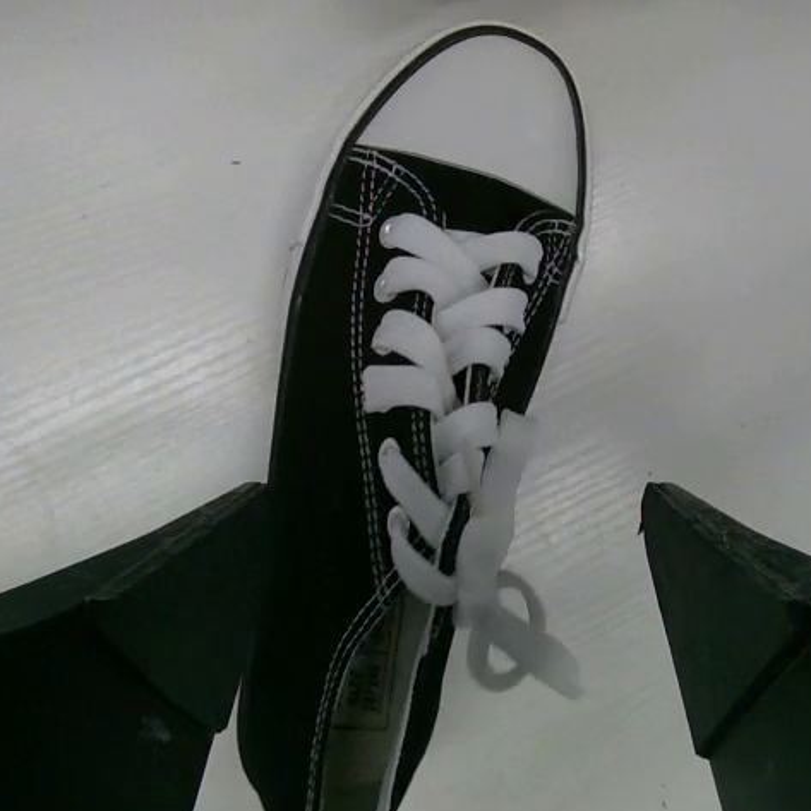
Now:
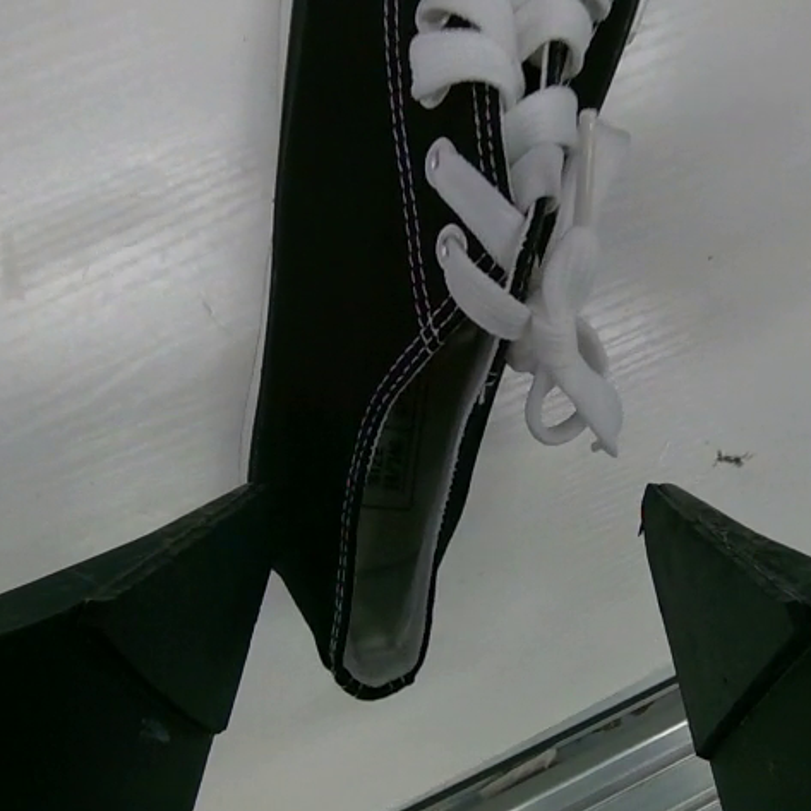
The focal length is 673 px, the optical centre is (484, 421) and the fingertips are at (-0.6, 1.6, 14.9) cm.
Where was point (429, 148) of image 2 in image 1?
[381, 444]
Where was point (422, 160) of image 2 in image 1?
[377, 452]
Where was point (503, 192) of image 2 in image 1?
[432, 488]
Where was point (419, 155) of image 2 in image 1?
[375, 447]
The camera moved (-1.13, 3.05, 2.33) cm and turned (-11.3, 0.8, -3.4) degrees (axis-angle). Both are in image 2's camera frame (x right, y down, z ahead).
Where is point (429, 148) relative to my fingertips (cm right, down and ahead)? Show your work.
In image 1: (381, 444)
Lens distortion: small
Corrected for the turn = (381, 444) rotated by (11.3, -0.8, 3.4) degrees = (373, 304)
Shift in y = 304 − 148 = 156 px
Pixels from centre = 304 − 421 = -117 px
Depth = (focal length × move down − pixels from centre × move ahead) ÷ shift = (673 × 3.05 − (-117) × 2.33) ÷ 156 = (2052.65 − (-272.61)) ÷ 156 = 2325.26 ÷ 156 = 14.9 cm
Right of the camera = (x − centre x) × depth ÷ focal length = (429 − 484) × 14.9 ÷ 673 = -1.2 cm
Down from the camera = (y − centre y) × depth ÷ focal length = (148 − 421) × 14.9 ÷ 673 = -6.0 cm
Offset = (right, down, depth) − fingertips = (-1.2, -6.0, 14.9) − (-0.6, 1.6, 14.9) = (-0.6, -7.6, 0.0) cm
Between the fingers? no
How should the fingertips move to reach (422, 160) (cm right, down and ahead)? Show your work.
In image 1: (377, 452)
Lens distortion: small
Corrected for the turn = (377, 452) rotated by (11.3, -0.8, 3.4) degrees = (368, 312)
Shift in y = 312 − 160 = 152 px
Pixels from centre = 312 − 421 = -109 px
Depth = (focal length × move down − pixels from centre × move ahead) ÷ shift = (673 × 3.05 − (-109) × 2.33) ÷ 152 = (2052.65 − (-253.97)) ÷ 152 = 2306.62 ÷ 152 = 15.2 cm
Right of the camera = (x − centre x) × depth ÷ focal length = (422 − 484) × 15.2 ÷ 673 = -1.4 cm
Down from the camera = (y − centre y) × depth ÷ focal length = (160 − 421) × 15.2 ÷ 673 = -5.9 cm
Offset = (right, down, depth) − fingertips = (-1.4, -5.9, 15.2) − (-0.6, 1.6, 14.9) = (-0.8, -7.5, 0.3) cm
Between the fingers? no
